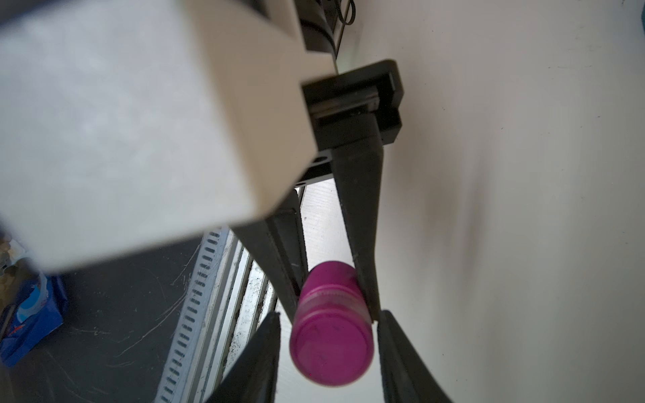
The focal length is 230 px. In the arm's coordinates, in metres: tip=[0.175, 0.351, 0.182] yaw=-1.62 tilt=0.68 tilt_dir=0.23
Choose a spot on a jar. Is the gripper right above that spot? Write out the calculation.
Jar: at (329, 279)
Going straight down, the gripper lands at: (325, 327)
Error right in the image ≈ 0.001 m
Error up in the image ≈ 0.018 m
Image right, in the arm's axes = (cos(yaw), sin(yaw)) = (cos(-1.62), sin(-1.62)) = (-0.049, -0.999)
Image up, in the arm's axes = (-sin(yaw), cos(yaw)) = (0.999, -0.049)
Move = error right × image right + error up × image up = 0.001 × (-0.049, -0.999) + 0.018 × (0.999, -0.049) = (0.018, -0.002) m
Goal = tip + move = (0.175, 0.351) + (0.018, -0.002) = (0.193, 0.349) m
Distance to move = √(0.018² + (-0.002)²) = 0.018 m
Lined up (within 0.02 m)? 0.018 < 0.02, so yes
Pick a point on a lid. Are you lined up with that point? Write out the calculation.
Lid: at (332, 349)
Going straight down, the gripper lands at: (325, 327)
Error right in the image ≈ 0.004 m
Error up in the image ≈ -0.005 m
Image right, in the arm's axes = (cos(yaw), sin(yaw)) = (cos(-1.62), sin(-1.62)) = (-0.049, -0.999)
Image up, in the arm's axes = (-sin(yaw), cos(yaw)) = (0.999, -0.049)
Move = error right × image right + error up × image up = 0.004 × (-0.049, -0.999) + (-0.005) × (0.999, -0.049) = (-0.005, -0.004) m
Goal = tip + move = (0.175, 0.351) + (-0.005, -0.004) = (0.170, 0.347) m
Distance to move = √((-0.005)² + (-0.004)²) = 0.006 m
Lined up (within 0.02 m)? 0.006 < 0.02, so yes
